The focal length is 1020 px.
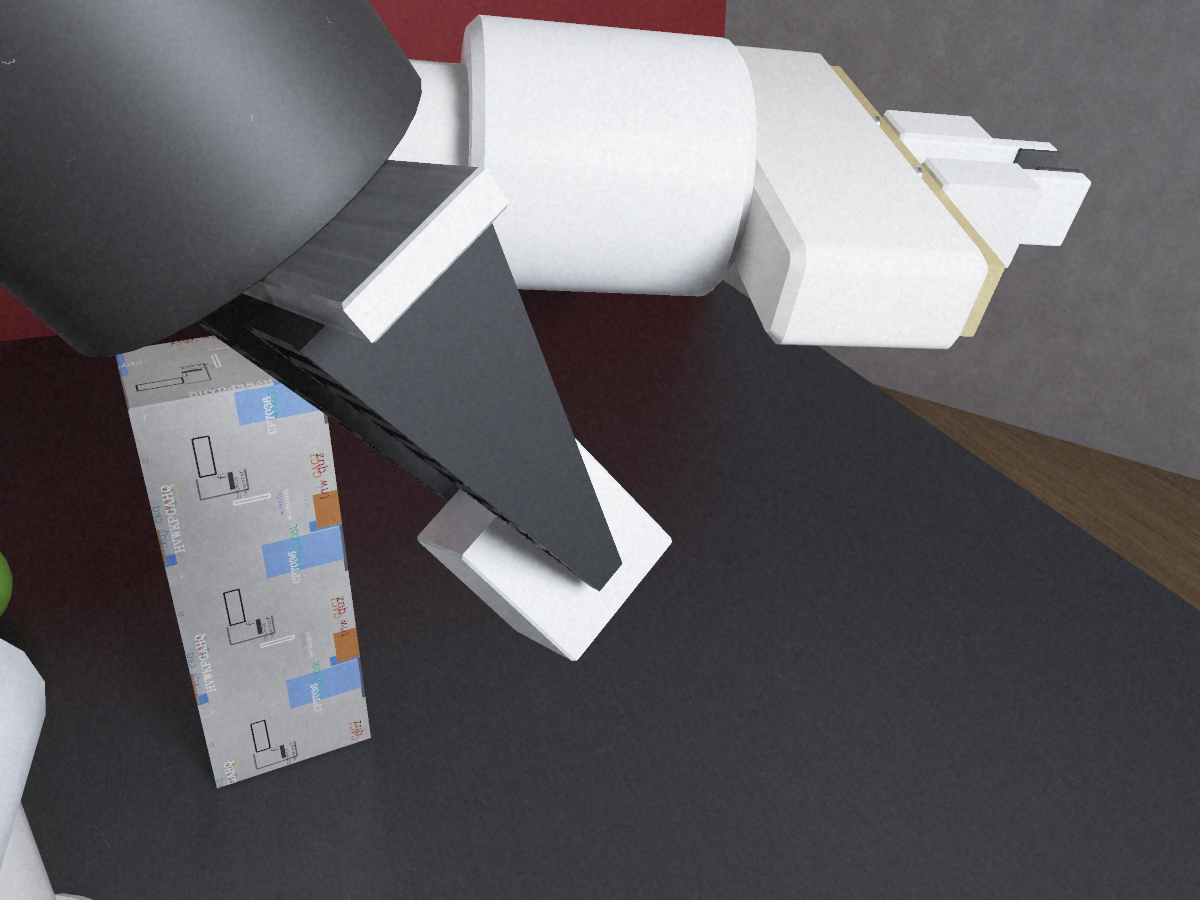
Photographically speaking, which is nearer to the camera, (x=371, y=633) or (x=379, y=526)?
(x=371, y=633)

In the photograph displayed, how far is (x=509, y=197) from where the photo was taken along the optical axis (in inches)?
9.99

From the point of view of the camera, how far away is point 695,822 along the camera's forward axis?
0.46 m

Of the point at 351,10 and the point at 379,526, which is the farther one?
the point at 379,526

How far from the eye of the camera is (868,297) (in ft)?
0.81

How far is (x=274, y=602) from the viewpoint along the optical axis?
444mm

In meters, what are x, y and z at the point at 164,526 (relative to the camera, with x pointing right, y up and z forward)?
(-0.174, -0.031, 0.407)

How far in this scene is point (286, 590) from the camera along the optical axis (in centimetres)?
44.5

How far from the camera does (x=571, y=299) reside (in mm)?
1078

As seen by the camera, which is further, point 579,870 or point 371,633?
point 371,633

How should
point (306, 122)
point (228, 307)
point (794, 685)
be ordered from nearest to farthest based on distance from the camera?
point (306, 122) < point (228, 307) < point (794, 685)

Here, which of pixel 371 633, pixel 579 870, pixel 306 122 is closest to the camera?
pixel 306 122

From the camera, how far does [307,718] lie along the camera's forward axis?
478mm

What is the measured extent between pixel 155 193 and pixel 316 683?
1.279 feet

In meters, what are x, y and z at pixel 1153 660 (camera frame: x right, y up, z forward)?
(0.303, -0.115, 0.556)

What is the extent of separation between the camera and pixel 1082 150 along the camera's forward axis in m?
2.20

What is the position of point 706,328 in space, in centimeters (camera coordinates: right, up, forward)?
(10.5, 12.0, 100.3)

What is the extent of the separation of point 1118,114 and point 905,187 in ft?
7.23

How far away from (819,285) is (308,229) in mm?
147

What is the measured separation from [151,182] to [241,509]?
323 millimetres

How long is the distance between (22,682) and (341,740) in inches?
7.56

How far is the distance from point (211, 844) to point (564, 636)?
0.33 m

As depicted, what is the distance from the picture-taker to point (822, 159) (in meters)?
0.28
